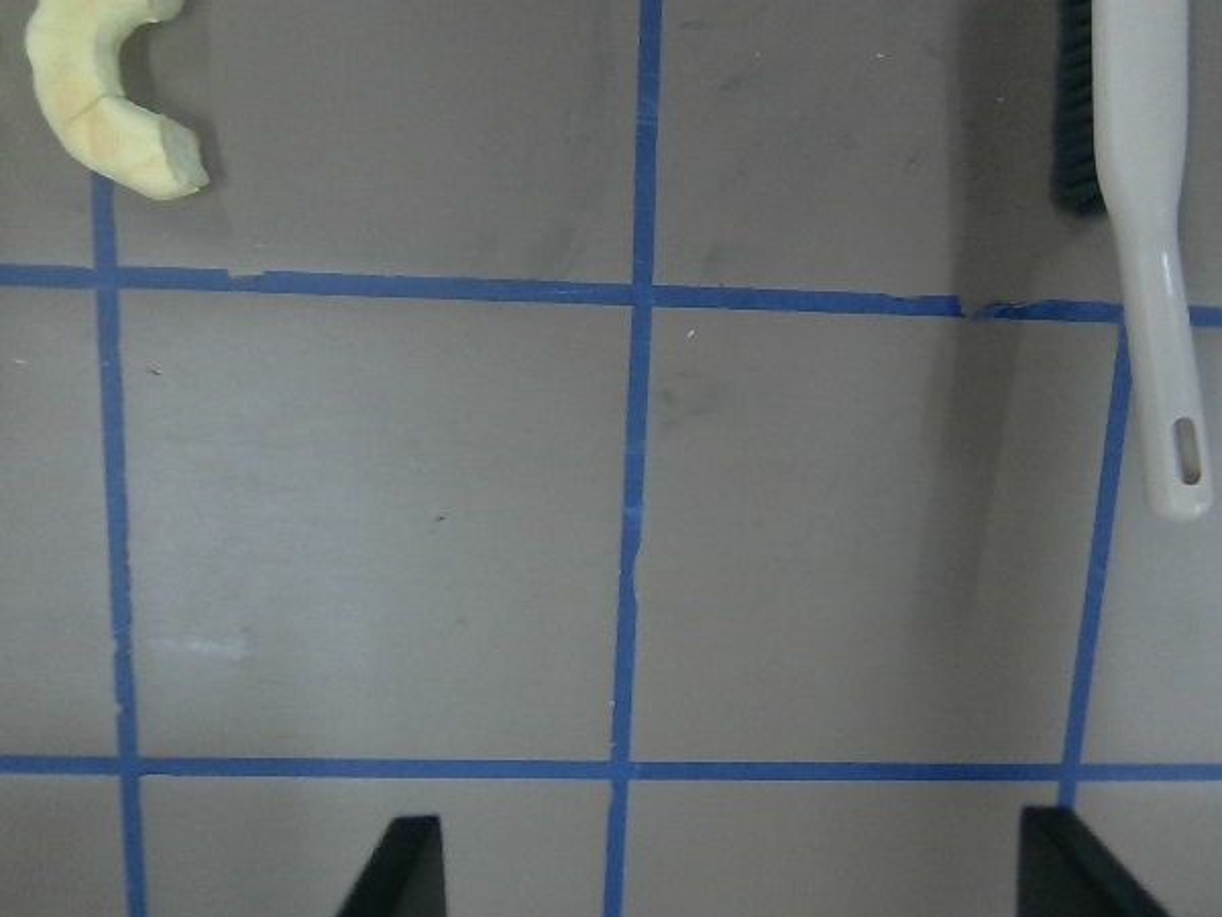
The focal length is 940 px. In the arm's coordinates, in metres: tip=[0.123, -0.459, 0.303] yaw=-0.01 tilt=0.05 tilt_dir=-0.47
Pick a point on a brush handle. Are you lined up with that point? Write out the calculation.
Brush handle: pixel (1137, 35)
Where the gripper would land: (653, 535)
Gap right in the picture ≈ 0.201 m
Gap up in the picture ≈ 0.215 m
Picture right, in the arm's axes = (cos(yaw), sin(yaw)) = (cos(-0.01), sin(-0.01)) = (1.000, -0.010)
Picture up, in the arm's axes = (-sin(yaw), cos(yaw)) = (0.010, 1.000)
Move = gap right × picture right + gap up × picture up = 0.201 × (1.000, -0.010) + 0.215 × (0.010, 1.000) = (0.203, 0.213) m
Target = tip + move = (0.123, -0.459) + (0.203, 0.213) = (0.326, -0.246) m
Distance to move = √(0.203² + 0.213²) = 0.294 m
Lined up (within 0.02 m)? 0.294 ≥ 0.02, so no
